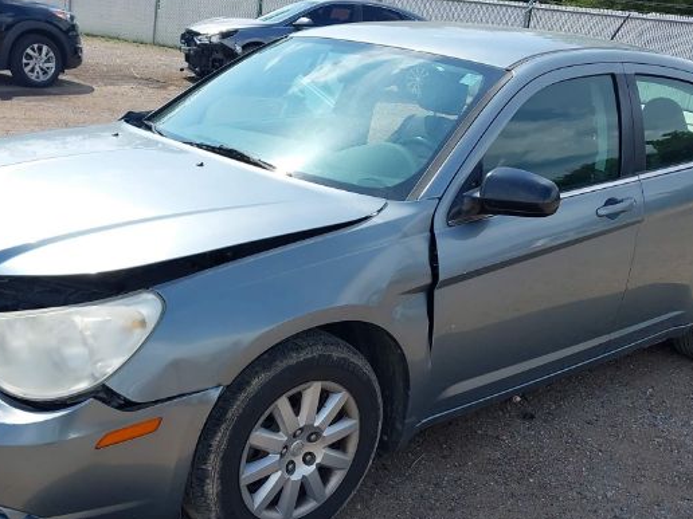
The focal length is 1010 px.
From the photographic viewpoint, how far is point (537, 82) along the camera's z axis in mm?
4118

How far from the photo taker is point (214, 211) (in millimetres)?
3320

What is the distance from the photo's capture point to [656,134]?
4682mm

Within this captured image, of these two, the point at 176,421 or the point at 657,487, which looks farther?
the point at 657,487

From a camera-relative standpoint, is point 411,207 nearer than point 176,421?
No

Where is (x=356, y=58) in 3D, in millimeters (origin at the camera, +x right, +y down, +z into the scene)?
(42, -863, 4396)

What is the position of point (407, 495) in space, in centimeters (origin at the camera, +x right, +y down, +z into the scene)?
(24, 92, 390)

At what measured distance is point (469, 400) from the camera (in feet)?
13.0

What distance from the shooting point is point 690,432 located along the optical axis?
474cm

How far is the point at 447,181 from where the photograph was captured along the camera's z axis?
3.71 metres

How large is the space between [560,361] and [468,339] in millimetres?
733

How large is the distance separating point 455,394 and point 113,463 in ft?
4.96

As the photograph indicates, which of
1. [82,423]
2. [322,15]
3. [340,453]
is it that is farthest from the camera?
[322,15]

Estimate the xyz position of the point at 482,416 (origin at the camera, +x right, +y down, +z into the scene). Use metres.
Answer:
(0.63, 0.72, 4.64)

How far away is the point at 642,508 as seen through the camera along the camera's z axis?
4.00 meters

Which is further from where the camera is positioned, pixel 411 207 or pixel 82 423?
pixel 411 207

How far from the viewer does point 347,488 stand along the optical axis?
355cm

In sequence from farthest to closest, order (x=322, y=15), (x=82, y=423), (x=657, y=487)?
(x=322, y=15), (x=657, y=487), (x=82, y=423)

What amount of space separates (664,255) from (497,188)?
4.85 ft

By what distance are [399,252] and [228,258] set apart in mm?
651

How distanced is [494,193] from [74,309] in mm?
1536

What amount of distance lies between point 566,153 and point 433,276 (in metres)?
1.02

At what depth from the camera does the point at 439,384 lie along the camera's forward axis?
3774mm
